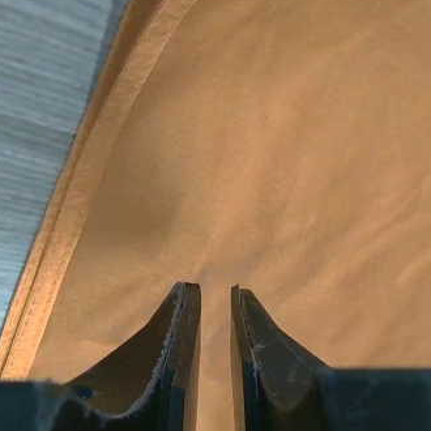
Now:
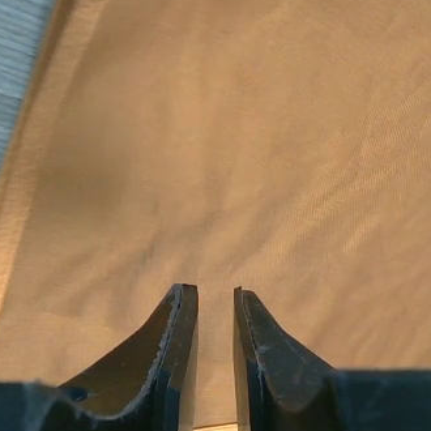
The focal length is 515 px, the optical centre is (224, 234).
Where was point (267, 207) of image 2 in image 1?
[317, 241]
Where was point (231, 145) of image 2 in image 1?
[285, 179]
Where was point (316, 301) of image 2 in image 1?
[360, 334]
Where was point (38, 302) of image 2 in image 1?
[75, 332]
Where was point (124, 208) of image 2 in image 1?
[169, 242]
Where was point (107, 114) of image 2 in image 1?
[157, 147]
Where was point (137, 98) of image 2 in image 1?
[190, 131]
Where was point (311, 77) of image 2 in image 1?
[376, 110]
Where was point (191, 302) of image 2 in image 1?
on the gripper
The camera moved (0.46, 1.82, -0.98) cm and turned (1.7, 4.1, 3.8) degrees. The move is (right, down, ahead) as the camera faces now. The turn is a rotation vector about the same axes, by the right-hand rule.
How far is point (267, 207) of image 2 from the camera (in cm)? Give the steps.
Same point in image 1: (317, 241)
Lens distortion: small
With the camera's turn undone = (317, 241) rotated by (-1.7, -4.1, -3.8) degrees = (280, 251)
Parallax in y = 251 - 207 = 44 px
Pixels from centre = 251 - 234 = 17 px
Depth = (focal length × move down - pixels from centre × move ahead) / parallax = (515 × 1.82 - 17 × (-0.98)) / 44 = (937.3 - (-16.66)) / 44 = 953.96 / 44 = 21.7 cm
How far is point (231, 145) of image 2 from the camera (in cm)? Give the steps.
Same point in image 1: (285, 179)
Lens distortion: small
With the camera's turn undone = (285, 179) rotated by (-1.7, -4.1, -3.8) degrees = (245, 192)
Parallax in y = 192 - 145 = 47 px
Pixels from centre = 192 - 234 = -42 px
Depth = (focal length × move down - pixels from centre × move ahead) / parallax = (515 × 1.82 - (-42) × (-0.98)) / 47 = (937.3 - 41.16) / 47 = 896.14 / 47 = 19.1 cm
